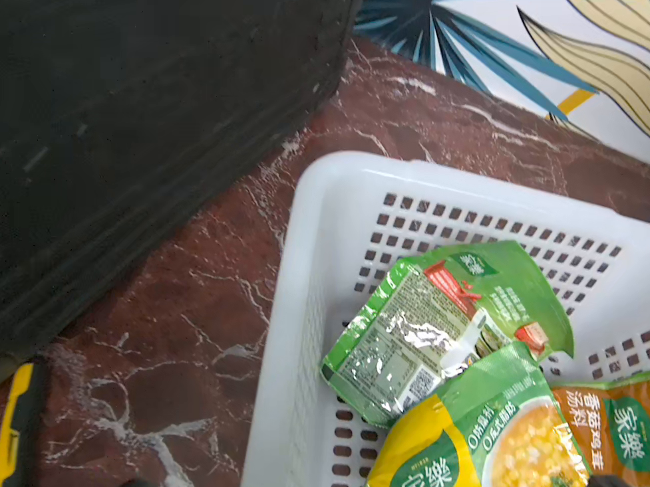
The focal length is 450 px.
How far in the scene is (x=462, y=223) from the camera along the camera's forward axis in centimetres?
26.7

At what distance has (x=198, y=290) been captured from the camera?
0.992 ft

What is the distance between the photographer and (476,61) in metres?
0.516

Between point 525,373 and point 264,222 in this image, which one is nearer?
point 525,373

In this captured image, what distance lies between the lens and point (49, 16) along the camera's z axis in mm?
154

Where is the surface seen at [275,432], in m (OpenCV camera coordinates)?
(-0.017, 0.063, 0.163)

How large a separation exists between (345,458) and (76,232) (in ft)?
0.586

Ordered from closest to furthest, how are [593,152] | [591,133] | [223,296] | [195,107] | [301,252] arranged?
[301,252] → [195,107] → [223,296] → [593,152] → [591,133]

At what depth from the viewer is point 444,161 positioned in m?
0.426

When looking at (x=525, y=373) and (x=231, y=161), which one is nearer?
(x=525, y=373)

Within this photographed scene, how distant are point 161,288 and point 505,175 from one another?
12.88 inches

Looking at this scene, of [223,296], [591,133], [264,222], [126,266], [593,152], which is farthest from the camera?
[591,133]

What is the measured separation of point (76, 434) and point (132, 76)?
172 mm

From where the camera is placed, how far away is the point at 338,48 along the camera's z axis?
0.358 meters

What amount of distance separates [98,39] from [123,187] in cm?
7.6

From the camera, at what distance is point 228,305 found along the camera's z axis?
0.300 meters

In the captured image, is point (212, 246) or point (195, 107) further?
point (212, 246)

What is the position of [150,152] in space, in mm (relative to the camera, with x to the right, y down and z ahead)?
(-87, -43, 235)

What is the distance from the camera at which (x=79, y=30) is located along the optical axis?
0.165 metres

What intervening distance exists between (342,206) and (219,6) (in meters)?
0.110

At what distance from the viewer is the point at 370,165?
0.247 m

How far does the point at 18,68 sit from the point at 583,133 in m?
0.576

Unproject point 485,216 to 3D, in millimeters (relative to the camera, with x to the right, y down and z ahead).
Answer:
(100, -16, 267)
